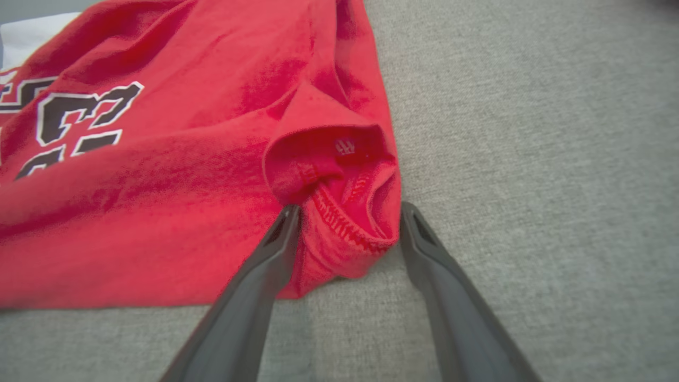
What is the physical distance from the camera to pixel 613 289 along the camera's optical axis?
75mm

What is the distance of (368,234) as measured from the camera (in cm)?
8.2

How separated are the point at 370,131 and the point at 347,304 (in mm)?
60

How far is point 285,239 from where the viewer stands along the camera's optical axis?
3.47 inches

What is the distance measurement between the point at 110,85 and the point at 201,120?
0.119 meters

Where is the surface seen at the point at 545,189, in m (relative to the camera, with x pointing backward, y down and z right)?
(-0.091, -0.001, 0.073)

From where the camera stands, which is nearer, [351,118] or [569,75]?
[351,118]

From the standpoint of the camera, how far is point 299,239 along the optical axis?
0.095m

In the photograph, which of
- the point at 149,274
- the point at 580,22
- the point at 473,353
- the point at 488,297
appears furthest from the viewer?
the point at 580,22

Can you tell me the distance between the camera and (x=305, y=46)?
12.2cm

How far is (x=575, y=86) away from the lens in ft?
0.355

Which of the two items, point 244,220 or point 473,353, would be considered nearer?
point 473,353

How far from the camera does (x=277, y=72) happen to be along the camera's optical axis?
0.120 metres

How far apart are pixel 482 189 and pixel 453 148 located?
2.0 cm

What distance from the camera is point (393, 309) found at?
0.086 m

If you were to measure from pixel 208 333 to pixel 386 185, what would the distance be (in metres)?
0.069

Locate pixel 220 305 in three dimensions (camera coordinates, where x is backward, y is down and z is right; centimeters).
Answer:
(-6.7, 3.0, -3.1)

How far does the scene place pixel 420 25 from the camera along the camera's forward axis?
151 millimetres

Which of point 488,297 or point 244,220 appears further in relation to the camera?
point 244,220

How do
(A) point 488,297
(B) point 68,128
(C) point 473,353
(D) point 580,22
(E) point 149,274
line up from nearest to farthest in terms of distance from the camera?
(C) point 473,353, (A) point 488,297, (E) point 149,274, (D) point 580,22, (B) point 68,128

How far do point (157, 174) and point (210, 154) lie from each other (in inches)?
1.00

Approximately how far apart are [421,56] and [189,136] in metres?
0.119

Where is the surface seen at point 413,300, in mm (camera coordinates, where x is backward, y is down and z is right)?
(-85, 36, 24)
